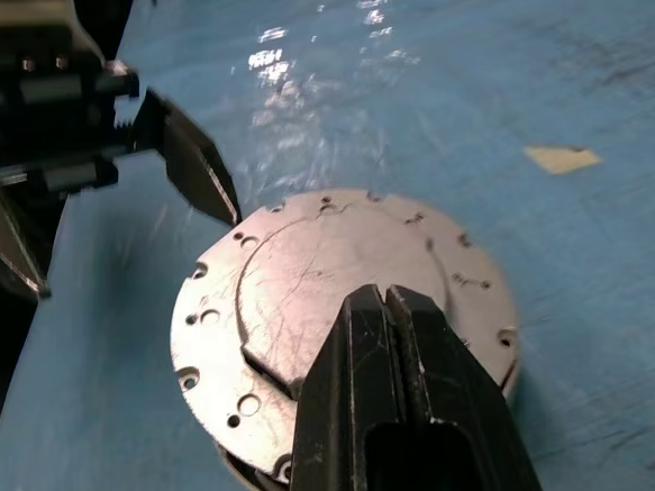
| dist the spot at (314,51) to the spot at (529,344) (centimetres) | 32 |
| depth to the spot at (314,51) (centimetres) | 39 |
| the spot at (357,114) observed depth (centimetres) | 29 |
| the spot at (285,191) depth (centimetres) | 25 |
| line length the spot at (516,362) to the spot at (357,114) (centimetres) | 22 |
| proximity winner the spot at (408,321) vs the spot at (581,303) | spot at (408,321) |
| the spot at (516,362) compared to the spot at (529,344), nearer | spot at (516,362) |
